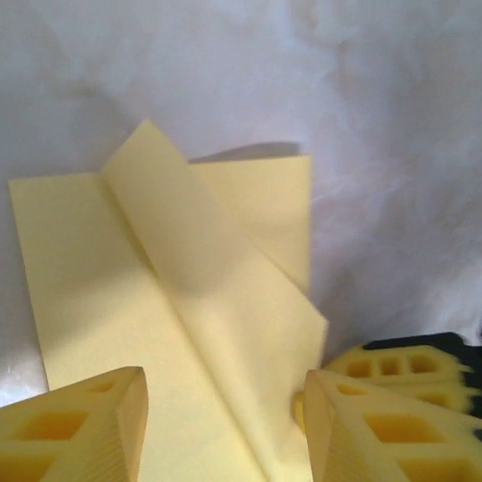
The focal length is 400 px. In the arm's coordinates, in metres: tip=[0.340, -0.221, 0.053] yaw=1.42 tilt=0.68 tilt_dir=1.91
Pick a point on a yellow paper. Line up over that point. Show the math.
Yellow paper: pixel (256, 331)
Going straight down, the gripper lands at: (154, 337)
Offset right in the image ≈ 0.036 m
Offset up in the image ≈ -0.005 m
Image right, in the arm's axes = (cos(yaw), sin(yaw)) = (cos(1.42), sin(1.42)) = (0.150, 0.989)
Image up, in the arm's axes = (-sin(yaw), cos(yaw)) = (-0.989, 0.150)
Move = offset right × image right + offset up × image up = 0.036 × (0.150, 0.989) + (-0.005) × (-0.989, 0.150) = (0.010, 0.035) m
Target = tip + move = (0.340, -0.221) + (0.010, 0.035) = (0.350, -0.186) m
Distance to move = √(0.010² + 0.035²) = 0.036 m
Lined up to begin with (within 0.02 m)? 0.036 ≥ 0.02, so no
